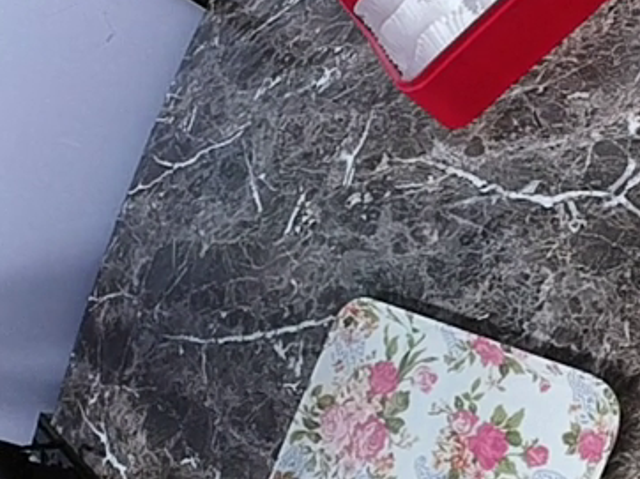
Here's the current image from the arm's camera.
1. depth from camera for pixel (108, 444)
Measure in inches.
24.6 in
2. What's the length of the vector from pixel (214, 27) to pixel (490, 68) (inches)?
23.1 in
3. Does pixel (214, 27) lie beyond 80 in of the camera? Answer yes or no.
No
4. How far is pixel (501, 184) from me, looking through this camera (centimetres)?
37.3 cm
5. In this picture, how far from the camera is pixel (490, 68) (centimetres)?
38.0 cm
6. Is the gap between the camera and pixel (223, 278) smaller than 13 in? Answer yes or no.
No
